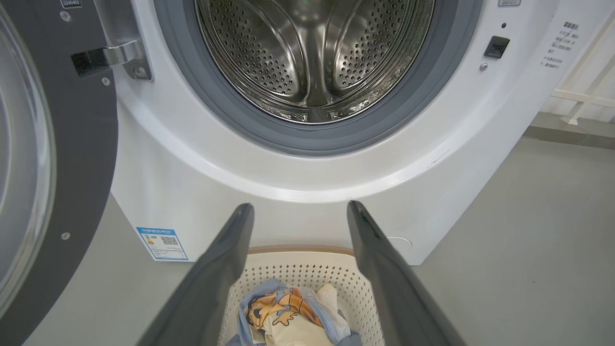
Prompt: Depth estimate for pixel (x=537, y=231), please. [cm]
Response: 65.6

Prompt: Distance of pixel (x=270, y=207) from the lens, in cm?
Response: 36.9

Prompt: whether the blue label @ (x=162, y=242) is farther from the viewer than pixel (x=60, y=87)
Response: yes

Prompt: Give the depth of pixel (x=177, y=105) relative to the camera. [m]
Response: 0.273

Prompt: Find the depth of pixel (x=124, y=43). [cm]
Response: 21.7

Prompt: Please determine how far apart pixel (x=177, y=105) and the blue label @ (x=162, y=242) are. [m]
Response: 0.276

